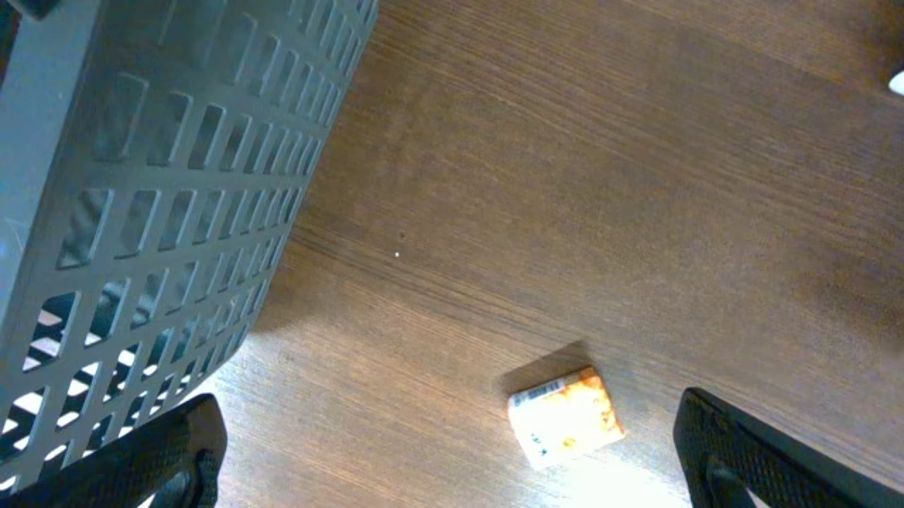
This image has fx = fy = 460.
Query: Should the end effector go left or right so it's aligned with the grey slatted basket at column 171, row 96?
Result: left
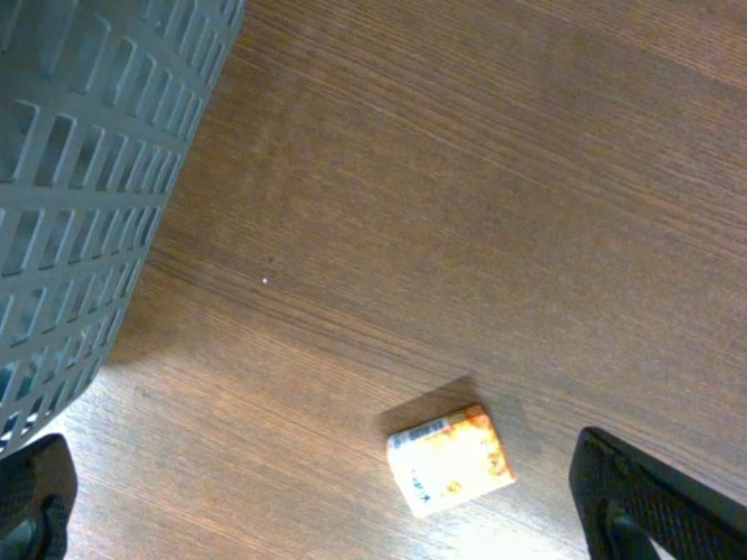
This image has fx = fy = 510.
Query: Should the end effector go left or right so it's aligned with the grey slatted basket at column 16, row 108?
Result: left
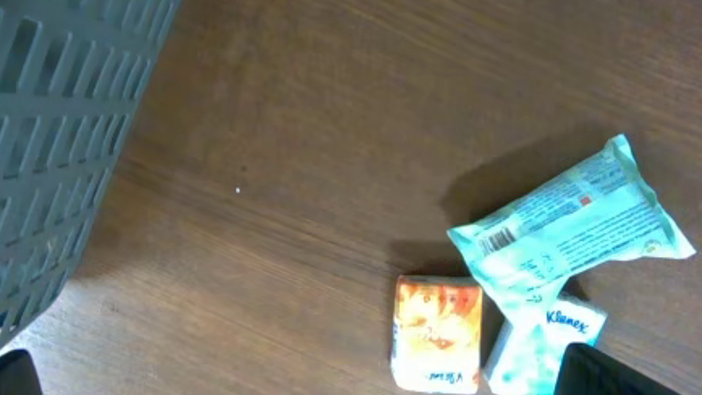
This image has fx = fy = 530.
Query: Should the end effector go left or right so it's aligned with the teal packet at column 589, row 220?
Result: right
